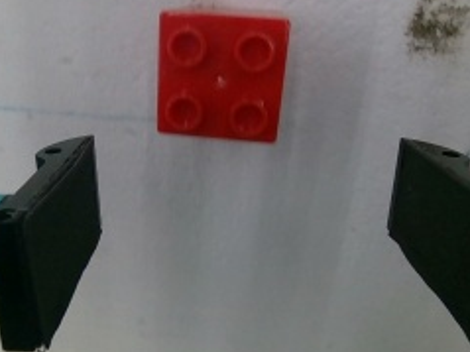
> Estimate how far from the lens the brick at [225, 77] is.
108 millimetres.
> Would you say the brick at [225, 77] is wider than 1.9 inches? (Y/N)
N.
